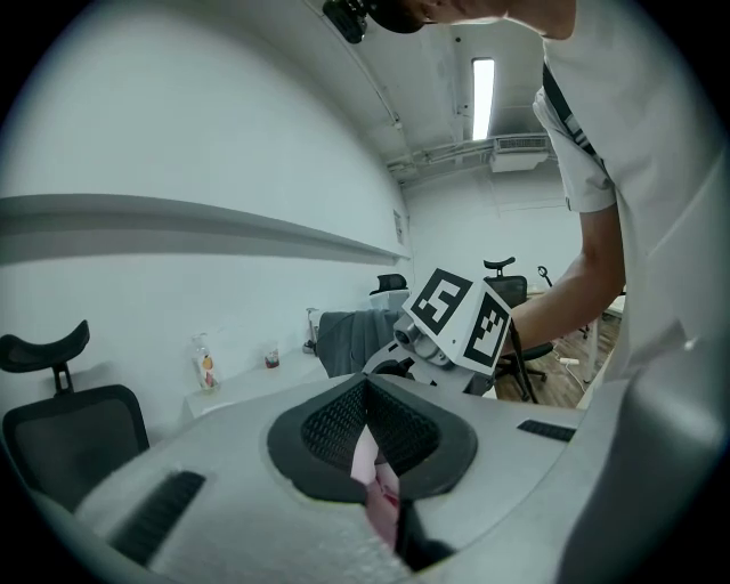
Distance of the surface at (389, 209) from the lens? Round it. About 236 cm
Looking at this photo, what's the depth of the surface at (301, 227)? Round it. About 96 cm
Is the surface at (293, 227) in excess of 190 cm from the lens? No
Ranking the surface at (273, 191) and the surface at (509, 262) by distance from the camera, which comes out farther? The surface at (509, 262)
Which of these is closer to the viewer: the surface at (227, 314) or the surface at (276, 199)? The surface at (227, 314)
